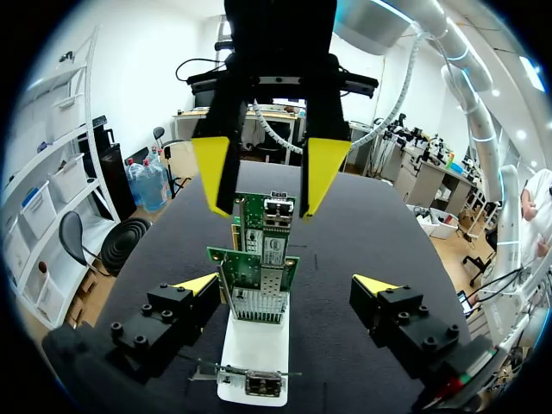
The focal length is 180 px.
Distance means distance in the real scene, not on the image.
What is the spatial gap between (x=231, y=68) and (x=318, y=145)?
88 mm

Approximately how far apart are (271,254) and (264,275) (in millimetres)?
23

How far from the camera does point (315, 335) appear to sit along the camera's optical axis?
0.201 metres

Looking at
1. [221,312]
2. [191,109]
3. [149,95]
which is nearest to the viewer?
[221,312]

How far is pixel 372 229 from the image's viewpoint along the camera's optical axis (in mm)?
395

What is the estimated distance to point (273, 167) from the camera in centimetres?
60.3

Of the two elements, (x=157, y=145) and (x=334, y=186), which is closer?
(x=334, y=186)

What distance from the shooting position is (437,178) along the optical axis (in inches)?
55.44

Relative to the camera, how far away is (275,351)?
173 millimetres

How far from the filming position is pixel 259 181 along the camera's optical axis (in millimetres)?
515

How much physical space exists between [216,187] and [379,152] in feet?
9.072

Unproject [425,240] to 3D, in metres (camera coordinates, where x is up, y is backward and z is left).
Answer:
(-0.079, -0.377, -0.381)

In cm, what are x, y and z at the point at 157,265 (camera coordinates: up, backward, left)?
(-9.4, -24.8, 22.0)

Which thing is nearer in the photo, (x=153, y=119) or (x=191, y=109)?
(x=153, y=119)

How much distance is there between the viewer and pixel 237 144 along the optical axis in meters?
0.112

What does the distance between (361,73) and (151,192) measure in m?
3.211

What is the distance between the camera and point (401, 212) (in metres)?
0.471

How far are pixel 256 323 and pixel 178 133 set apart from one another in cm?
297.0

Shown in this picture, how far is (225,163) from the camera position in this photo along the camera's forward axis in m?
0.104

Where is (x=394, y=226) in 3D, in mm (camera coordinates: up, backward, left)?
(-40, -412, -288)

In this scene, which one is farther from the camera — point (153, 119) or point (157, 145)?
point (157, 145)

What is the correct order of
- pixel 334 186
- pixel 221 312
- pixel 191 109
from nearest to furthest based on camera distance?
1. pixel 221 312
2. pixel 334 186
3. pixel 191 109

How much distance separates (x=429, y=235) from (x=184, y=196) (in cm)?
215.9
